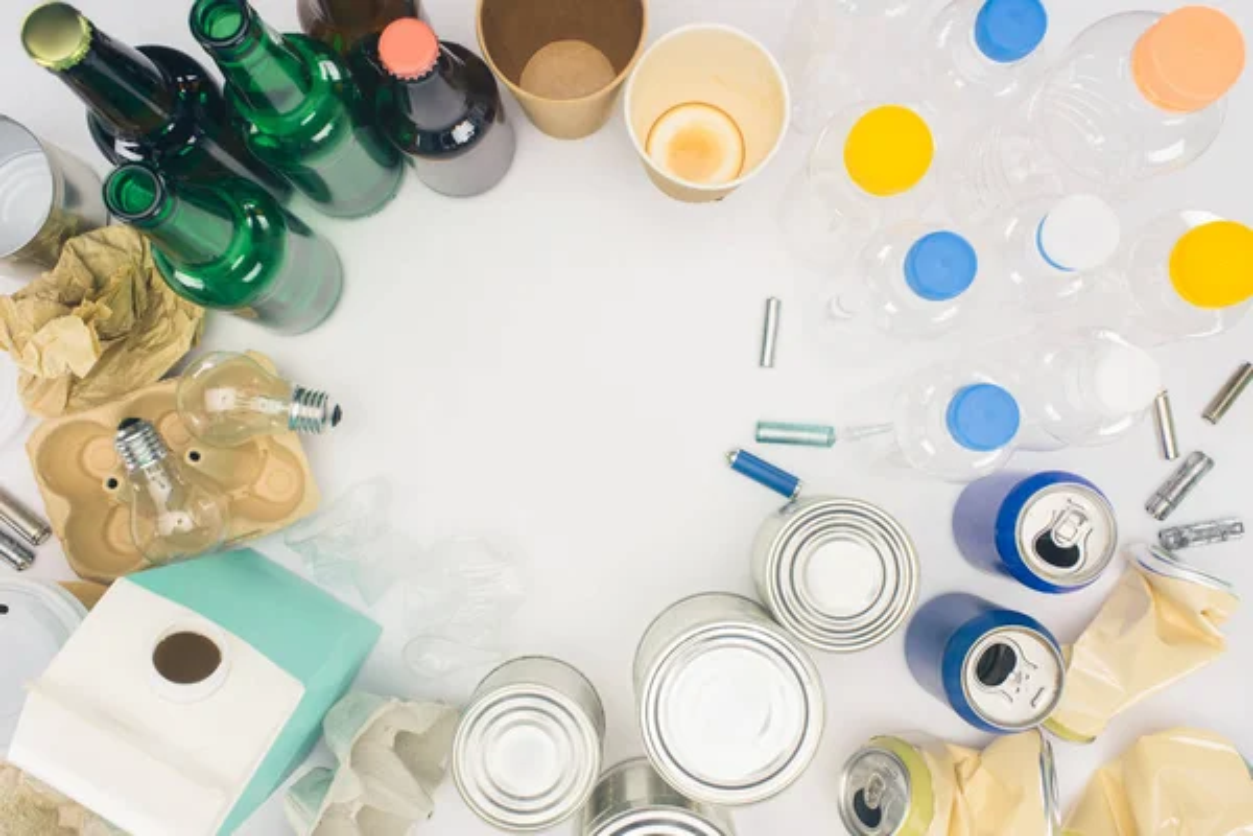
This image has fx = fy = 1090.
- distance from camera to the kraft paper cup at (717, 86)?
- 644 mm
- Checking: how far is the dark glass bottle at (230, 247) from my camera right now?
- 569 mm
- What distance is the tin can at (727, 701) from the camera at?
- 568 mm
